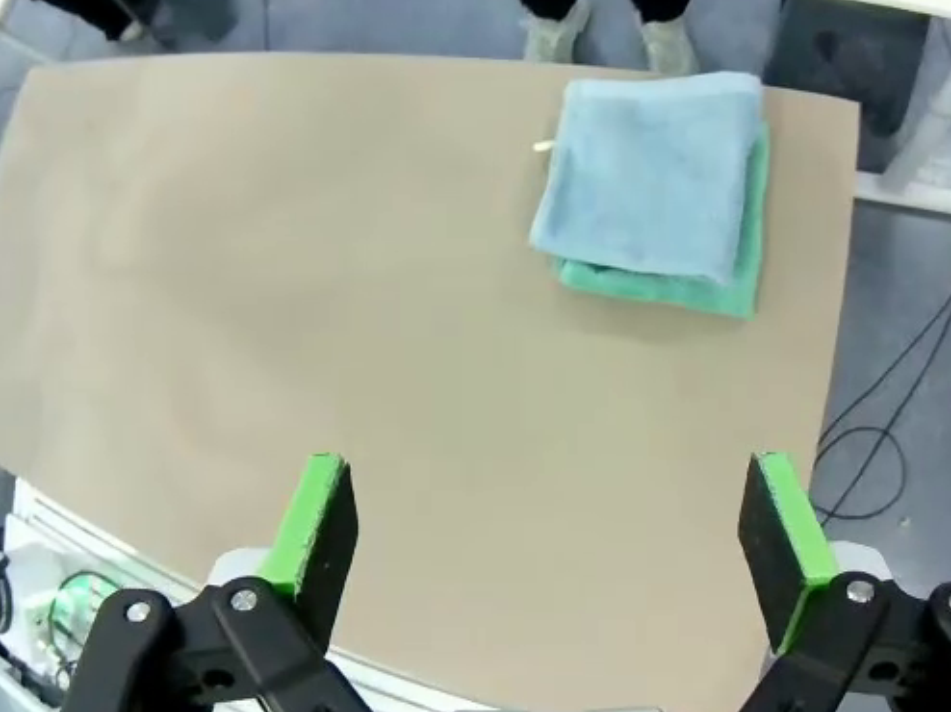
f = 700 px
the blue towel near 651,176 width across:
16.9 cm
camera depth of the blue towel near 651,176:
58.3 cm
d(the green towel near 740,264, the blue towel near 651,176):
10.6 cm
